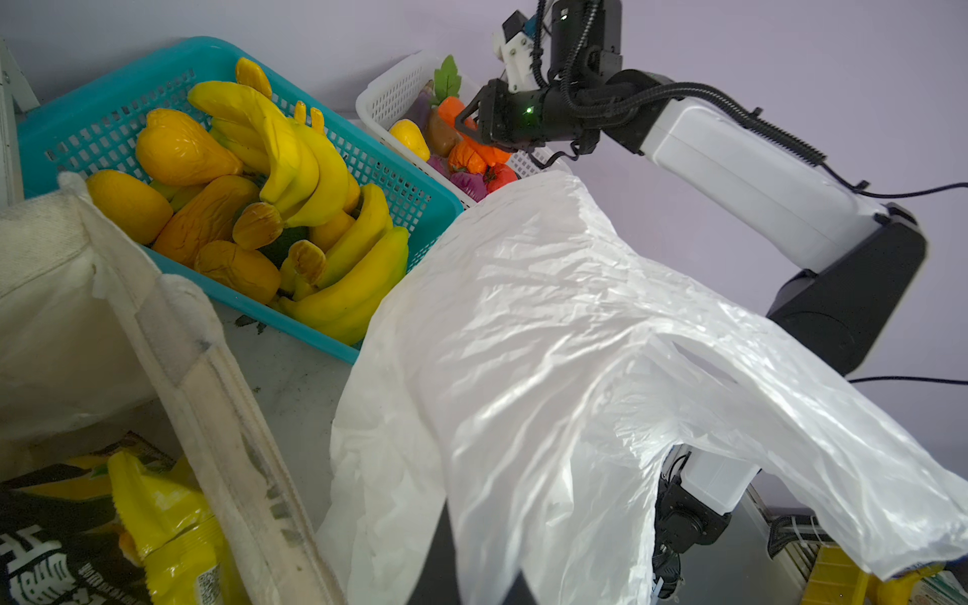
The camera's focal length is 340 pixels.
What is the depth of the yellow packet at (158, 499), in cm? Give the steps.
Real size ≈ 4.5 cm
Endpoints: (137, 457), (176, 535)
Apparent size = √((176 − 137)² + (535 − 457)²) = 87 px
Depth = focal length × real size ÷ apparent size = 340 × 4.5 ÷ 87 = 17.6 cm
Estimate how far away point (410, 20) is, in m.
0.534
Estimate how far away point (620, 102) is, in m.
0.323
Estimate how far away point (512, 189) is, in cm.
15.3
